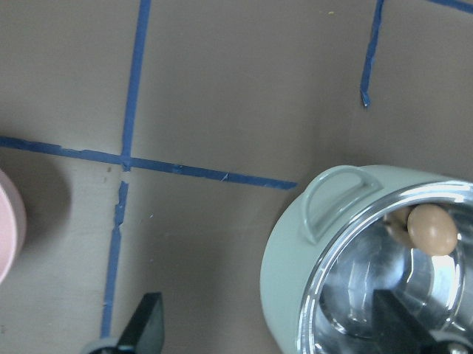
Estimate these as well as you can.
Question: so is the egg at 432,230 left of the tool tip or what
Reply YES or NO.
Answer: NO

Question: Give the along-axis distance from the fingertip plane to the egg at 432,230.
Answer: 0.170 m

